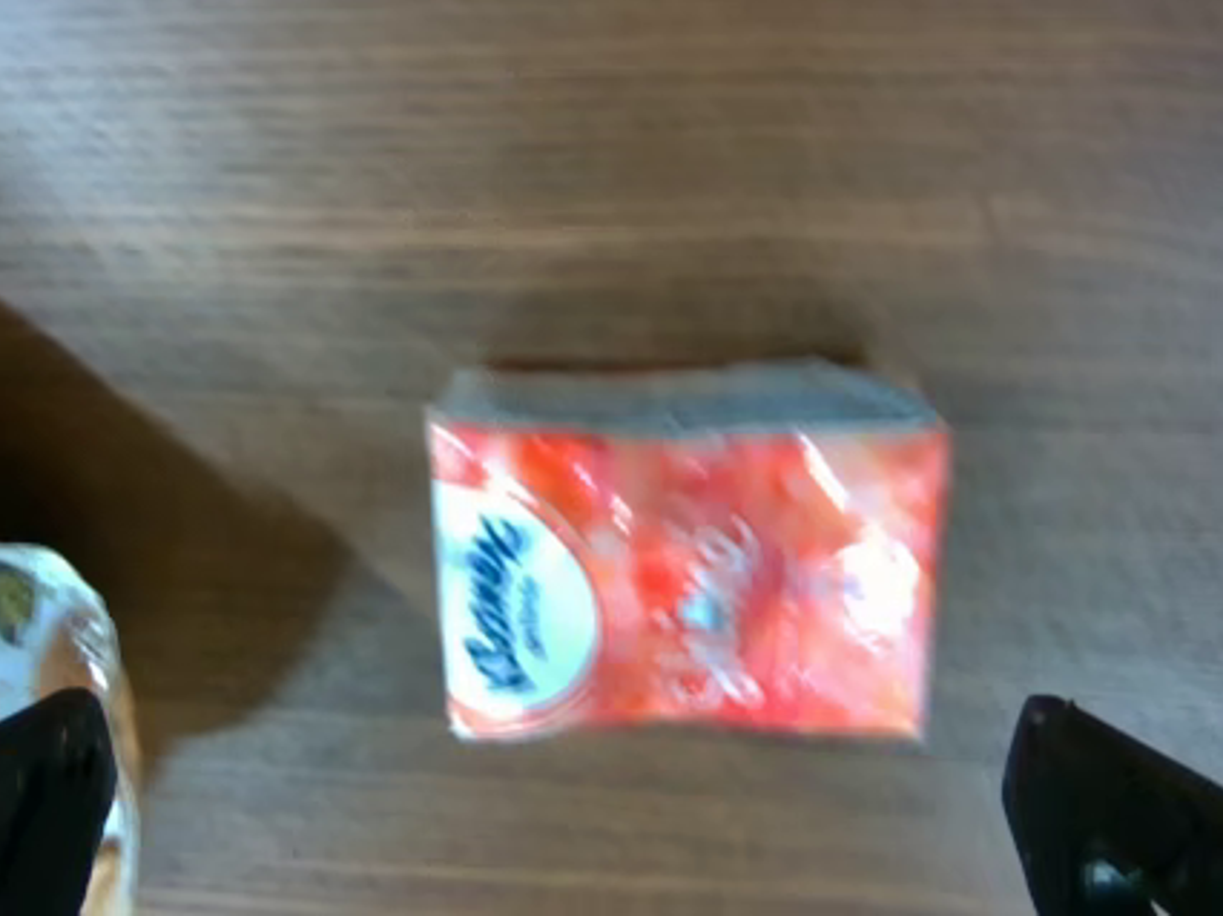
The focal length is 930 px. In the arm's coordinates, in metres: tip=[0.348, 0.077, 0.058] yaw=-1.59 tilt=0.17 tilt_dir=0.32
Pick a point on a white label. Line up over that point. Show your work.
White label: pixel (521, 615)
Going straight down, the gripper lands at: (574, 578)
Offset right in the picture ≈ -0.008 m
Offset up in the picture ≈ -0.007 m
Picture right, in the arm's axes = (cos(yaw), sin(yaw)) = (cos(-1.59), sin(-1.59)) = (-0.019, -1.000)
Picture up, in the arm's axes = (-sin(yaw), cos(yaw)) = (1.000, -0.019)
Move = offset right × picture right + offset up × picture up = -0.008 × (-0.019, -1.000) + (-0.007) × (1.000, -0.019) = (-0.007, 0.008) m
Goal = tip + move = (0.348, 0.077) + (-0.007, 0.008) = (0.341, 0.085) m
Distance to move = √((-0.007)² + 0.008²) = 0.011 m
Lined up before the move (within 0.02 m)? 0.011 < 0.02, so yes
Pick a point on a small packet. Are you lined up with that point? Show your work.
Small packet: pixel (687, 512)
Going straight down, the gripper lands at: (574, 578)
Offset right in the picture ≈ 0.016 m
Offset up in the picture ≈ 0.009 m
Picture right, in the arm's axes = (cos(yaw), sin(yaw)) = (cos(-1.59), sin(-1.59)) = (-0.019, -1.000)
Picture up, in the arm's axes = (-sin(yaw), cos(yaw)) = (1.000, -0.019)
Move = offset right × picture right + offset up × picture up = 0.016 × (-0.019, -1.000) + 0.009 × (1.000, -0.019) = (0.009, -0.016) m
Goal = tip + move = (0.348, 0.077) + (0.009, -0.016) = (0.357, 0.061) m
Distance to move = √(0.009² + (-0.016)²) = 0.018 m
Lined up (within 0.02 m)? 0.018 < 0.02, so yes
